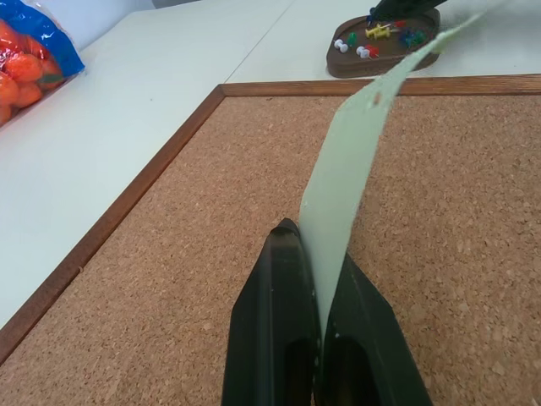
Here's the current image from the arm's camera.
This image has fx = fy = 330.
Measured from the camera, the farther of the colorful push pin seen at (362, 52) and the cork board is the colorful push pin.
